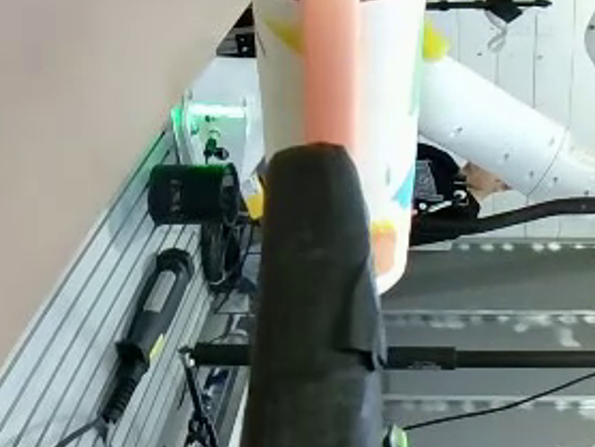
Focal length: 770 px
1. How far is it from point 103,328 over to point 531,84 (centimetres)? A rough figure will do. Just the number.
371
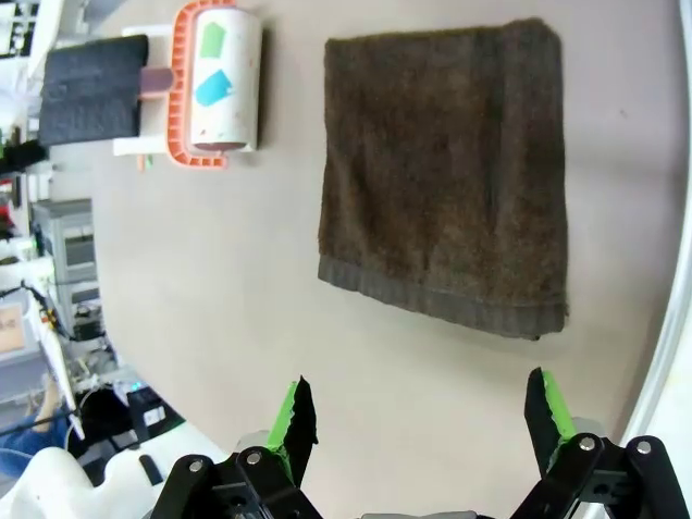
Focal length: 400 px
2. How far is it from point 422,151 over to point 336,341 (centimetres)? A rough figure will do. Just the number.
15
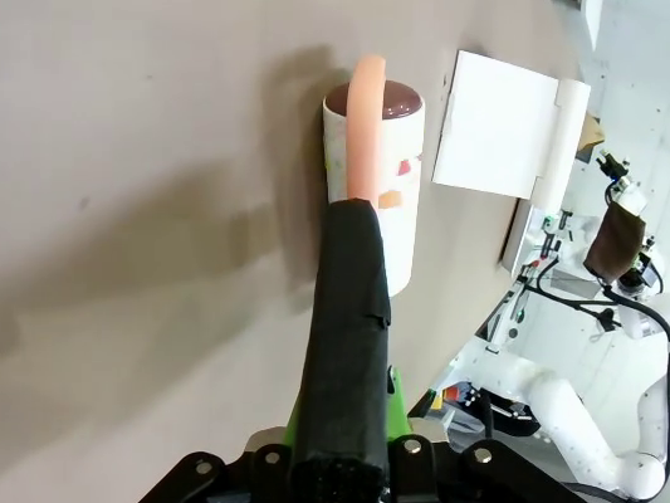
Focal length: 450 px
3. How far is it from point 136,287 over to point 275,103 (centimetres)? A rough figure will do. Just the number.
9
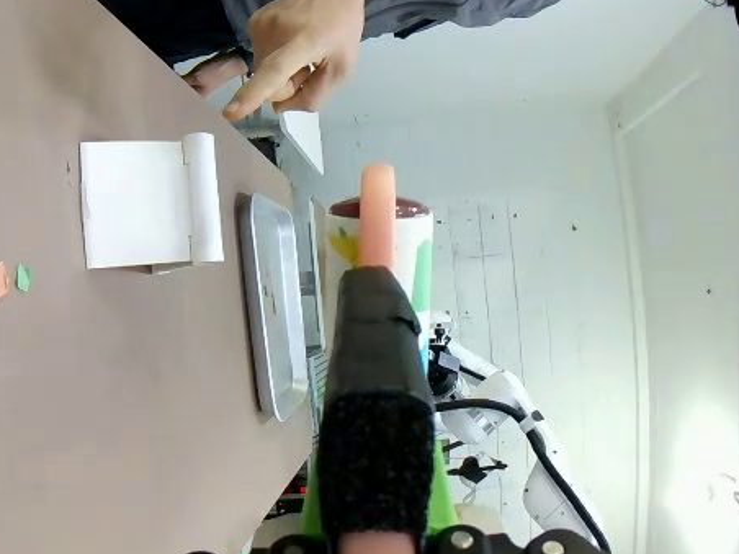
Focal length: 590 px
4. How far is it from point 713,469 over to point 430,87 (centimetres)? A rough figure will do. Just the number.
295
